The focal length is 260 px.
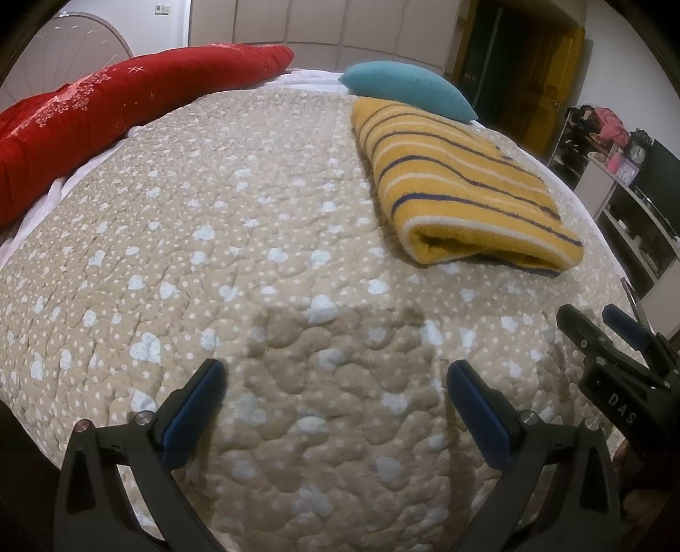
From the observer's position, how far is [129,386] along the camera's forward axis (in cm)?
9.0

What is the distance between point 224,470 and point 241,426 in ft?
0.076

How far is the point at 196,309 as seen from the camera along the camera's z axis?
13.1cm

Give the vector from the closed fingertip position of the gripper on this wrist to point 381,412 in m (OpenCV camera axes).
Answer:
(0.021, 0.026, -0.020)

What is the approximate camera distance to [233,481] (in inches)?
3.17

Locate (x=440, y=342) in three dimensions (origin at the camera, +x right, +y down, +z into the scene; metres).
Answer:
(0.059, 0.034, 0.138)

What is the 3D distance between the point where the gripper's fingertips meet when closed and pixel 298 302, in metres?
0.036

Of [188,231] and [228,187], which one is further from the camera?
[228,187]

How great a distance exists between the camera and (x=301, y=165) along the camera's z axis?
260mm

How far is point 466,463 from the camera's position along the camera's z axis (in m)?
0.095

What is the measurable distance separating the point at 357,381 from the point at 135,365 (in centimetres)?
11.4

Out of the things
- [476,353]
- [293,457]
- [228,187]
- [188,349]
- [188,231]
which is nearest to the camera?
[293,457]

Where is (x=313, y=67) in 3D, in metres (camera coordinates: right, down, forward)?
(-0.195, -1.789, 1.603)

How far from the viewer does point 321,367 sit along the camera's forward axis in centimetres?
12.2

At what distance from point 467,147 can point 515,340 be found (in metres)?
0.181

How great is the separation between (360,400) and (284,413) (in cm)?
3.6

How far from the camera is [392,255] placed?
180 mm

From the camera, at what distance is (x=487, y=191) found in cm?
18.3

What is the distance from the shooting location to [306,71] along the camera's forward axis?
98.2cm

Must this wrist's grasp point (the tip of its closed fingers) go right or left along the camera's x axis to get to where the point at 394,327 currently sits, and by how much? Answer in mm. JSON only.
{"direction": "right", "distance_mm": 32}

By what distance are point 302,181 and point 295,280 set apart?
0.418 ft

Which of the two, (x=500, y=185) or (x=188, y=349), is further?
(x=500, y=185)

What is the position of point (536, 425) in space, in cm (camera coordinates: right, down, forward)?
(6.4, 4.6, 5.6)

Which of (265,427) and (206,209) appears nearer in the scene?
(265,427)

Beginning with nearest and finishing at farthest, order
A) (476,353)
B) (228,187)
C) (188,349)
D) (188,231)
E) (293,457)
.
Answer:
(293,457) < (188,349) < (476,353) < (188,231) < (228,187)

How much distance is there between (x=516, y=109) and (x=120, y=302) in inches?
144.20

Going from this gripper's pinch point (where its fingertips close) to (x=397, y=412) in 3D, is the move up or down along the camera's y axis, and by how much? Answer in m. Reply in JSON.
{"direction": "down", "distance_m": 0.027}
